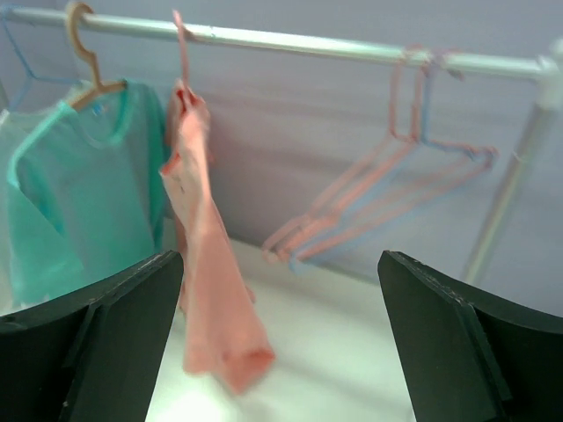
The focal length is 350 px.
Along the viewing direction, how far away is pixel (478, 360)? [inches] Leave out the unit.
3.0
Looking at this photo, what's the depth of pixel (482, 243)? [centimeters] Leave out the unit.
41.6
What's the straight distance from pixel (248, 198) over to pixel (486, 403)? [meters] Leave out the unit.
0.785
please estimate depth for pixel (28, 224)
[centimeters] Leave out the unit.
41.1
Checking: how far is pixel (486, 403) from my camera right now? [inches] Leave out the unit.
2.9
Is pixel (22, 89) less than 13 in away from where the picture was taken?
No.
